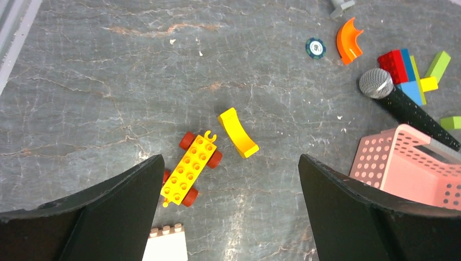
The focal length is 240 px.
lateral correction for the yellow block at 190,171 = left
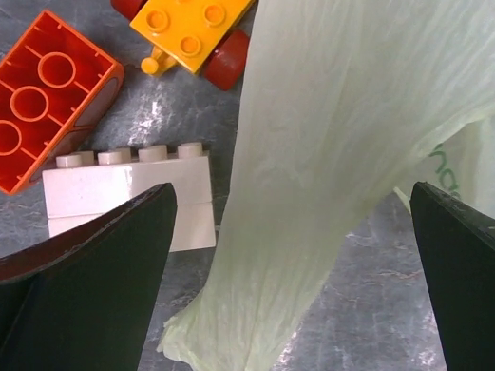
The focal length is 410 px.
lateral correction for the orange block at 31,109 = left
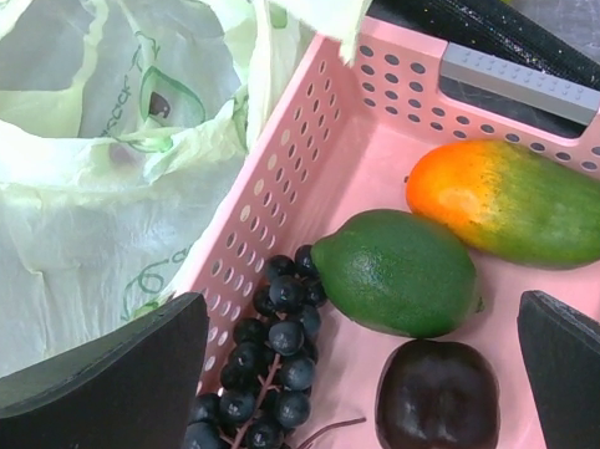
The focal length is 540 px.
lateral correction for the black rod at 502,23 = right
